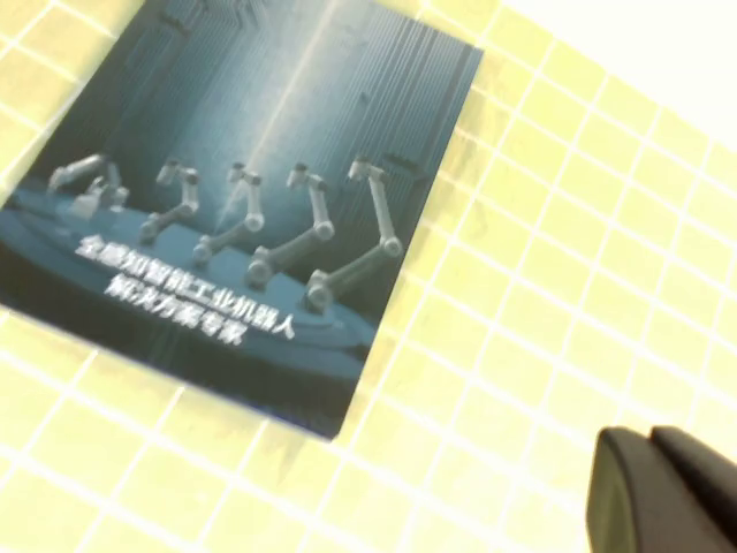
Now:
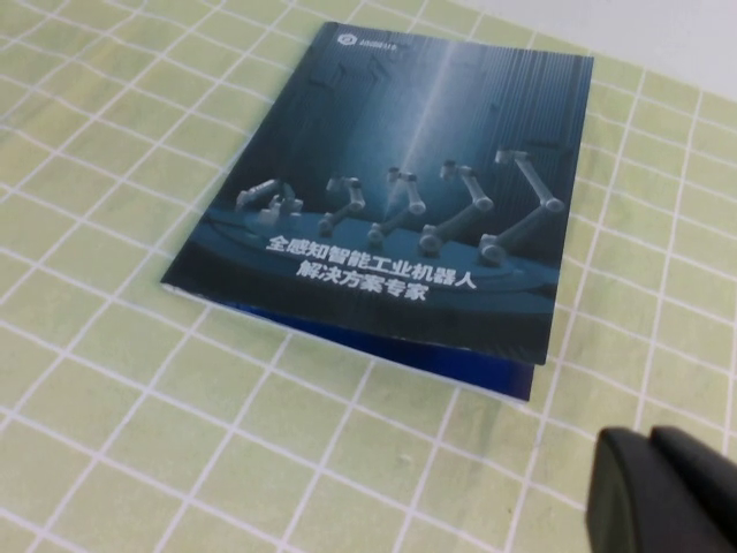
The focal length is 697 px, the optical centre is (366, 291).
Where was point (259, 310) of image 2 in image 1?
[60, 330]
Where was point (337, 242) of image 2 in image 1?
[159, 255]
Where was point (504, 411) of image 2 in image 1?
[307, 449]
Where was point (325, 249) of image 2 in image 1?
[144, 262]
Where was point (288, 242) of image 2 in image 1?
[102, 247]
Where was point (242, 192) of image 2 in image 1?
[58, 170]
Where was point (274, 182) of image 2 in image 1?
[98, 159]
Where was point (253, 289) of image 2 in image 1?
[56, 305]
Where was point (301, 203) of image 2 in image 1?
[125, 194]
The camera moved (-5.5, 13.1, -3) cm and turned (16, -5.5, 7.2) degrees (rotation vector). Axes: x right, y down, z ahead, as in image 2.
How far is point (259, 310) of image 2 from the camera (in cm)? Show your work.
Match in image 1: (60, 330)
Lens distortion: small
With the camera's turn undone = (60, 330) rotated by (-16, 5.5, -7.2) degrees = (140, 564)
Parallax in y = 564 - 310 = 254 px
Pixels from centre = 564 - 291 = 273 px
Depth = (focal length * move down - pixels from centre * move ahead) / parallax = (697 * 13.1 - 273 * (-3)) / 254 = (9130.7 - (-819)) / 254 = 9949.7 / 254 = 39.2 cm
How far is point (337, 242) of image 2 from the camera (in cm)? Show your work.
Match in image 1: (159, 255)
Lens distortion: small
With the camera's turn undone = (159, 255) rotated by (-16, 5.5, -7.2) degrees = (235, 473)
Parallax in y = 473 - 242 = 231 px
Pixels from centre = 473 - 291 = 182 px
Depth = (focal length * move down - pixels from centre * move ahead) / parallax = (697 * 13.1 - 182 * (-3)) / 231 = (9130.7 - (-546)) / 231 = 9676.7 / 231 = 41.9 cm
